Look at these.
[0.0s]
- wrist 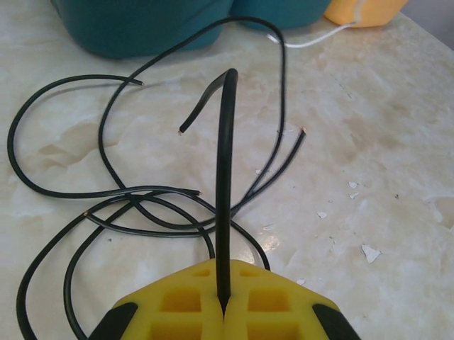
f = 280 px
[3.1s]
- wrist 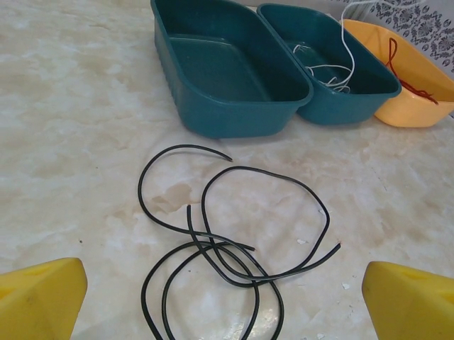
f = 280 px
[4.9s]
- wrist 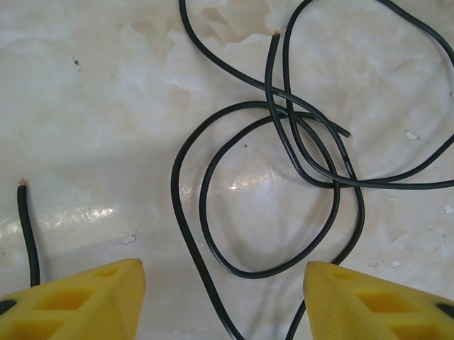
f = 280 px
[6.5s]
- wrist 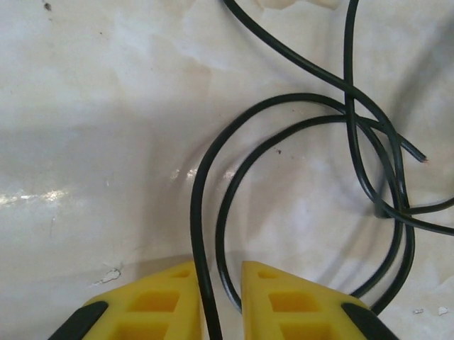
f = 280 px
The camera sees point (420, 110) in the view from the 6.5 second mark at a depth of 5.2 in.
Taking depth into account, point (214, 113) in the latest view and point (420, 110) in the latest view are 4.1 in apart.
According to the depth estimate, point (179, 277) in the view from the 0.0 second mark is 3.0 in from the camera.
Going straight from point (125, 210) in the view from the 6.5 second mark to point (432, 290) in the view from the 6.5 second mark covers 5.7 in.
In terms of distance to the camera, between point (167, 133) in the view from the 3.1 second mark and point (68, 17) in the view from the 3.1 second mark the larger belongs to point (68, 17) in the view from the 3.1 second mark.
